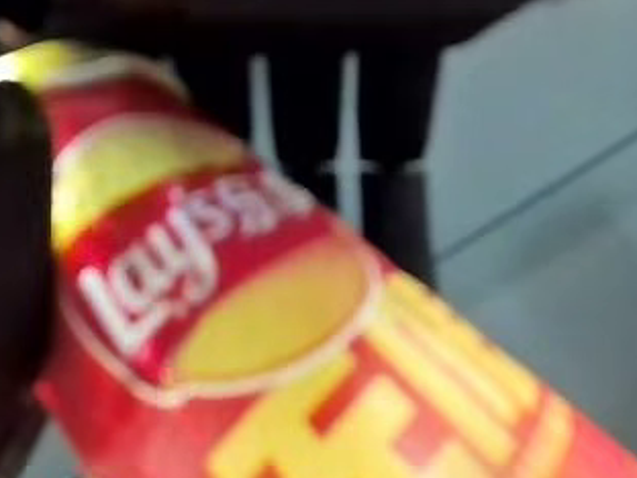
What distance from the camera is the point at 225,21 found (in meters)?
0.069

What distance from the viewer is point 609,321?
1.123ft

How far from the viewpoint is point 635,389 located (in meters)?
0.335

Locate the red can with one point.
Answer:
(350,458)

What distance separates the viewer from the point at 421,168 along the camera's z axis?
5.10 inches

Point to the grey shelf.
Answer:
[635,297]

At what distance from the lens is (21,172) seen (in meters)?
0.065

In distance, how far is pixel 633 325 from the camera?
1.117 ft

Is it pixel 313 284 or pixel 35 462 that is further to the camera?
pixel 35 462

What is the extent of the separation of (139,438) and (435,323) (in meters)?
0.040

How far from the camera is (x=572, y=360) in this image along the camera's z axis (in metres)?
0.340

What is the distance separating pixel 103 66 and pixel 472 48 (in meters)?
0.329

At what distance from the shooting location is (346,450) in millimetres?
73

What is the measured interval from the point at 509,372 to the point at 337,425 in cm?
2.5

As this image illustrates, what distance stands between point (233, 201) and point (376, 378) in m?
0.029

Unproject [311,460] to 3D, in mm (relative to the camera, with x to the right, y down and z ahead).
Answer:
(-1, 25, 72)

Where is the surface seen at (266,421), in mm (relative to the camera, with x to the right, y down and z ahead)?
(-6, 21, 73)

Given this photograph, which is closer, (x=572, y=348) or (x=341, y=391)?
(x=341, y=391)
